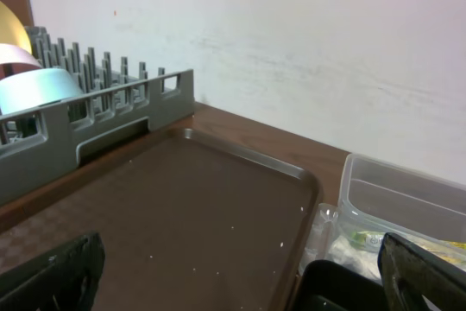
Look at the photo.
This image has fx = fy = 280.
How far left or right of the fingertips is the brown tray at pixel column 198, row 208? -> 5.1 cm to the left
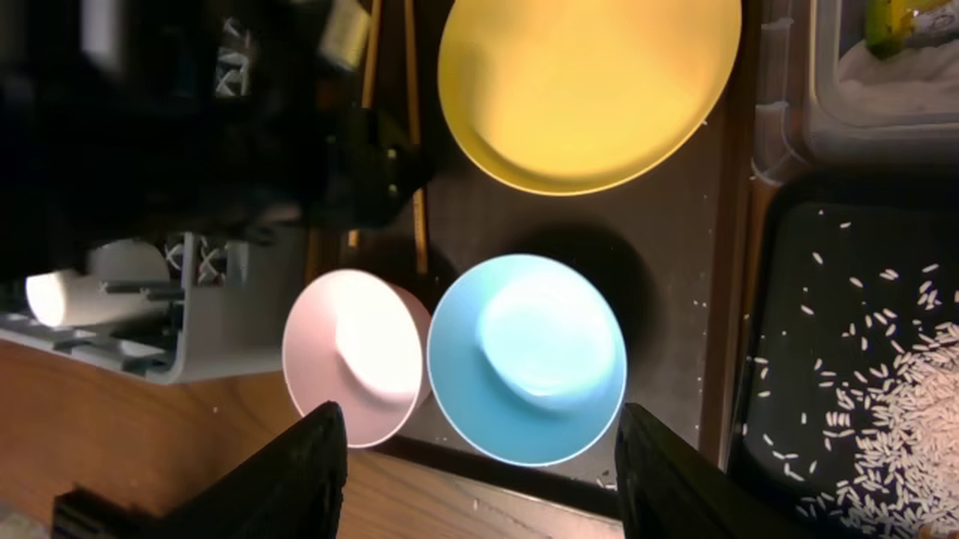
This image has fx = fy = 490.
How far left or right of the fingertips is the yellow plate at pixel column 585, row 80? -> 6.8 cm to the right
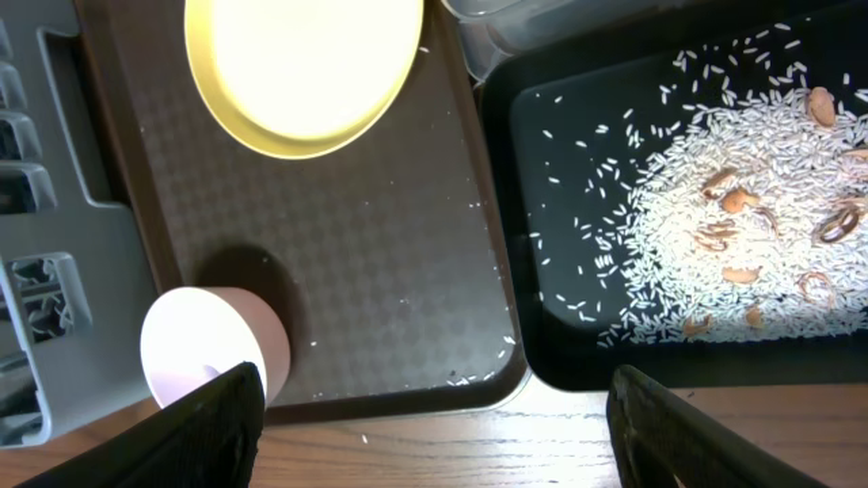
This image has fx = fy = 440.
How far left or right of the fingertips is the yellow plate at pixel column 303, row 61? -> 9.2 cm to the left
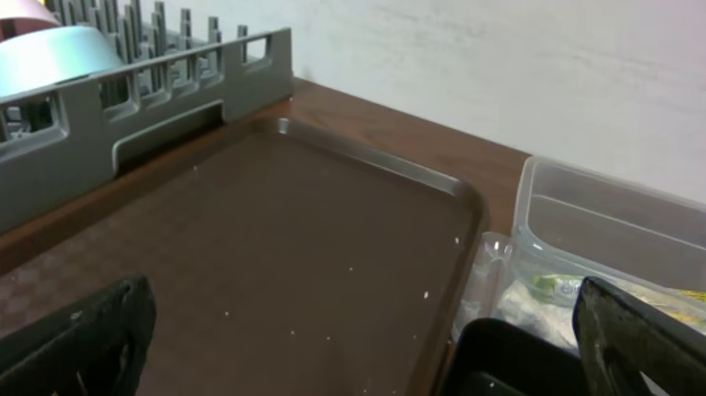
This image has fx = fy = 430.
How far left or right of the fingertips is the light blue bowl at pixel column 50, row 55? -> 27.1 cm to the left
